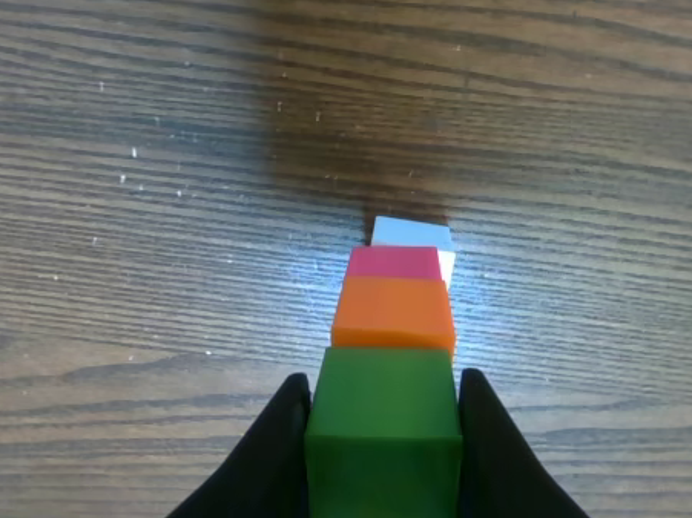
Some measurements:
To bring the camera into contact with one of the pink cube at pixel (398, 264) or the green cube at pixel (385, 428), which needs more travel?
the pink cube
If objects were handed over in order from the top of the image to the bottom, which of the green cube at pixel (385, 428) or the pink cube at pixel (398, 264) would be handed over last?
the green cube
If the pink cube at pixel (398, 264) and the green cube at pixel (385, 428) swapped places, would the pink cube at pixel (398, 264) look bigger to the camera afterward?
yes
